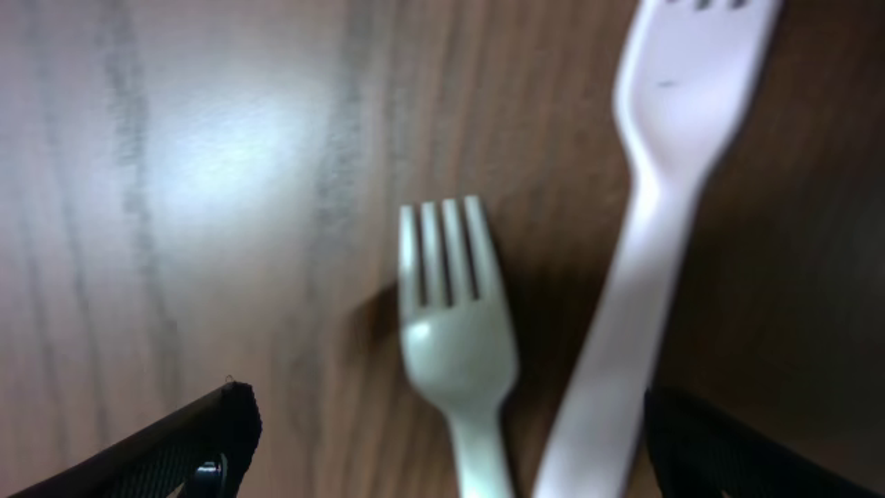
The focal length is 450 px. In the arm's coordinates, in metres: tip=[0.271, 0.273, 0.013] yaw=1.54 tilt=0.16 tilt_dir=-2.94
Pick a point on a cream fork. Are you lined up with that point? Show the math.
Cream fork: pixel (457, 332)
Spot straight below the gripper: (445, 361)
Offset right in the picture ≈ 0.003 m
Offset up in the picture ≈ 0.007 m
Picture right, in the arm's axes = (cos(yaw), sin(yaw)) = (cos(1.54), sin(1.54)) = (0.031, 1.000)
Picture up, in the arm's axes = (-sin(yaw), cos(yaw)) = (-1.000, 0.031)
Move = offset right * picture right + offset up * picture up = 0.003 * (0.031, 1.000) + 0.007 * (-1.000, 0.031) = (-0.007, 0.003) m
Target = tip + move = (0.271, 0.273) + (-0.007, 0.003) = (0.264, 0.276) m
Distance to move = sqrt((-0.007)^2 + 0.003^2) = 0.008 m
Lined up (within 0.02 m)? 0.008 < 0.02, so yes
